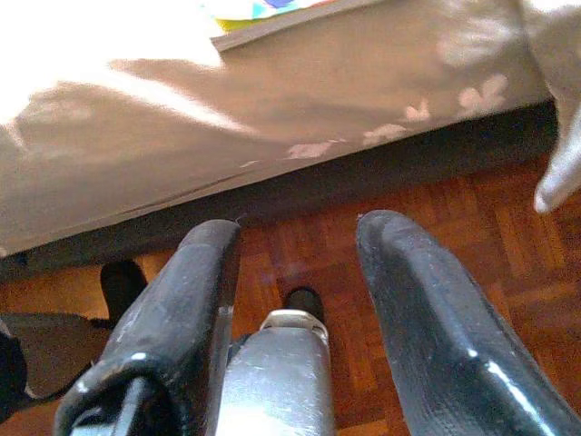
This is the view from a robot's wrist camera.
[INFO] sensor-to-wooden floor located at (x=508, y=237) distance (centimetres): 66
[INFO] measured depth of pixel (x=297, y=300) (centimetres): 64
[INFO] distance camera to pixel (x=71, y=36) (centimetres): 23
